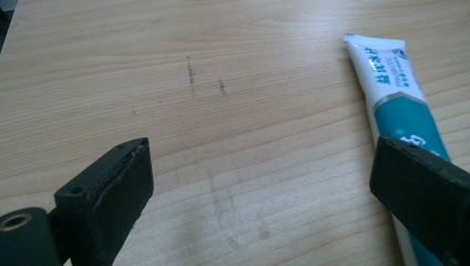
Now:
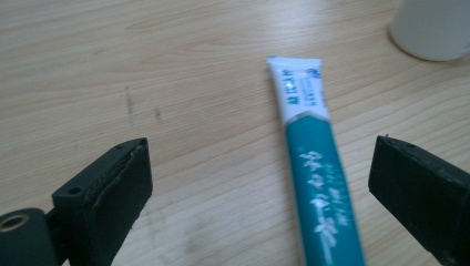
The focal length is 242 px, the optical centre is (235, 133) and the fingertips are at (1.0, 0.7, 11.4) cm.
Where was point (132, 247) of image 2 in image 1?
[197, 226]
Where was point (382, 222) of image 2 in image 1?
out of view
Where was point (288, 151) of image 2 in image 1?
[379, 134]
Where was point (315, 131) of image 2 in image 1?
[412, 114]
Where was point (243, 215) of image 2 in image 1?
[324, 202]
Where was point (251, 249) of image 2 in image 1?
[335, 242]
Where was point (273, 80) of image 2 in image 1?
[352, 59]
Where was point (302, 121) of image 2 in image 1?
[395, 102]
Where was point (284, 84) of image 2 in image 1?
[369, 62]
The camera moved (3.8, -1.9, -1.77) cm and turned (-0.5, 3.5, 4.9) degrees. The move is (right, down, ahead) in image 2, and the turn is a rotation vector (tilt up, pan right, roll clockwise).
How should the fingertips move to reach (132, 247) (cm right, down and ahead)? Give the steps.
Match in image 1: (197, 226)
Lens distortion: small
With the camera's turn undone = (197, 226) rotated by (0.5, -3.5, -4.9) degrees = (190, 228)
Shift in x = 190 − 132 = 58 px
Pixels from centre = 190 − 235 = -45 px
Depth = (focal length × move right − pixels from centre × move ahead) ÷ shift = (242 × 3.8 − (-45) × (-1.77)) ÷ 58 = (919.6 − 79.65) ÷ 58 = 839.95 ÷ 58 = 14.5 cm
Right of the camera ≈ -6.2 cm
Down from the camera ≈ 7.0 cm
Offset = (right, down, depth) − fingertips = (-6.2, 7.0, 14.5) − (1.0, 0.7, 11.4) = (-7.2, 6.3, 3.1) cm
Between the fingers? no
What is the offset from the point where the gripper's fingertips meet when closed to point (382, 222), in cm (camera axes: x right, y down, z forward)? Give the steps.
Match in image 1: out of view, so can't triangulate
Estimated depth ≈ 14.7 cm
Right of the camera ≈ 9.1 cm
Down from the camera ≈ 5.5 cm
Offset = (right, down, depth) − fingertips = (9.1, 5.5, 14.7) − (1.0, 0.7, 11.4) = (8.1, 4.8, 3.3) cm
Between the fingers? no
